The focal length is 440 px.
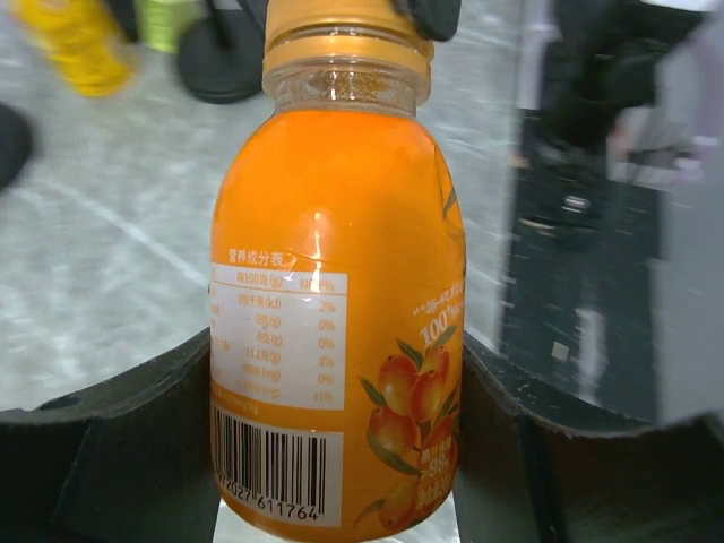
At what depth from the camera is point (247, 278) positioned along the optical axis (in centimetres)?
8.7

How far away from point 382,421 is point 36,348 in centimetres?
36.0

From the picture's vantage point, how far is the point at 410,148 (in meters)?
0.092

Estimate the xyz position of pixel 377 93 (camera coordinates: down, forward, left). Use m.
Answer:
(-0.038, 0.094, -0.004)

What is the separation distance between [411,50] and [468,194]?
11.73 inches

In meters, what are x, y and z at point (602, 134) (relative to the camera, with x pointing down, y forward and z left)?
(-0.114, 0.357, -0.197)

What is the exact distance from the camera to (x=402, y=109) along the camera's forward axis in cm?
9.8

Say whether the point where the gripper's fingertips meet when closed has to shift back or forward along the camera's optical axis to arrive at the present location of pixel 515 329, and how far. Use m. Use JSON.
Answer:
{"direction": "forward", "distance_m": 0.185}

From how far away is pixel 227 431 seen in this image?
92 mm

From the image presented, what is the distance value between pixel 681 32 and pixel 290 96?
0.954 ft

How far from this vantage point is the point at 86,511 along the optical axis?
65 millimetres

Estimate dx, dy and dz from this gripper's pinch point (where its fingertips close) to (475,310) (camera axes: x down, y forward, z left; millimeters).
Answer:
(10, 193, -95)

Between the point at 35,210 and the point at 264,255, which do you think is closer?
the point at 264,255

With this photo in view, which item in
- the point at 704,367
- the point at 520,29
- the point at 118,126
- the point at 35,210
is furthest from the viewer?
the point at 520,29

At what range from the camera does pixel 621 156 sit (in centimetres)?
38.6

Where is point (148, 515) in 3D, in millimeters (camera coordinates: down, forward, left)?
(44, 80, 39)

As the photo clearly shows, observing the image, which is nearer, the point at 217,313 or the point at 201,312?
the point at 217,313

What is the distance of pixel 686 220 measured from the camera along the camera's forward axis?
362mm

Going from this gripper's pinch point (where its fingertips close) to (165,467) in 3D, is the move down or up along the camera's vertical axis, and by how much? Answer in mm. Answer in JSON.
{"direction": "down", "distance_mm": 21}

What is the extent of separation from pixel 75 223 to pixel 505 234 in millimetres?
366

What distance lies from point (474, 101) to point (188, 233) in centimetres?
28.8

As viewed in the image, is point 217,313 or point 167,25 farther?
point 167,25

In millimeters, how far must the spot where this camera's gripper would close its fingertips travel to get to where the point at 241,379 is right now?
63

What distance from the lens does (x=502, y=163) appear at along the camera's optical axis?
15.41 inches

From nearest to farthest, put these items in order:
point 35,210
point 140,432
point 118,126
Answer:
point 140,432 → point 35,210 → point 118,126

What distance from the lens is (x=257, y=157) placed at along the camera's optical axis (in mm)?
92

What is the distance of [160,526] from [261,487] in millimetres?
21
